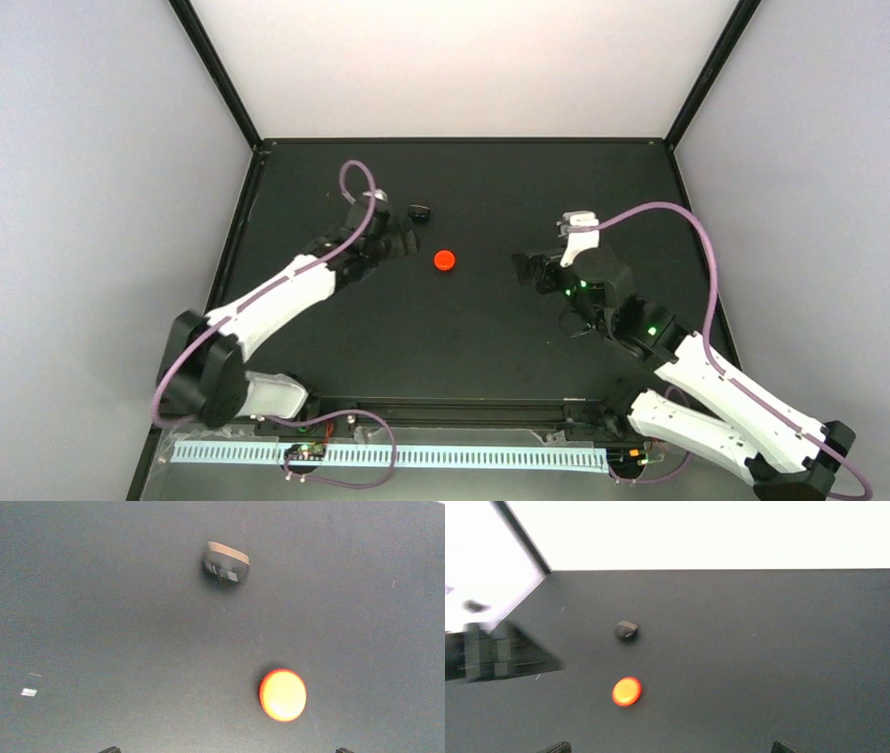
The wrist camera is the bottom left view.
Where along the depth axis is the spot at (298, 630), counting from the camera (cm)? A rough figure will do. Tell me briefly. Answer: It's about 27 cm away.
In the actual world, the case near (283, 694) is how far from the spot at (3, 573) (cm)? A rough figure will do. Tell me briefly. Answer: Approximately 27 cm.
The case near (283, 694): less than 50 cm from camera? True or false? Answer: True.
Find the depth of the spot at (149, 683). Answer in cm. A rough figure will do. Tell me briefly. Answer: It's about 22 cm away.
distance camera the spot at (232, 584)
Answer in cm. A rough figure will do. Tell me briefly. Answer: 26 cm.
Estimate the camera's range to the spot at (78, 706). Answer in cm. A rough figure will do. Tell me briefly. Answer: The camera is 20 cm from the spot at (78, 706).
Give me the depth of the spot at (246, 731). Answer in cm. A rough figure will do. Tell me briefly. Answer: About 23 cm from the camera.
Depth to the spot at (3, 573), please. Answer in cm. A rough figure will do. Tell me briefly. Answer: I'd estimate 21 cm.
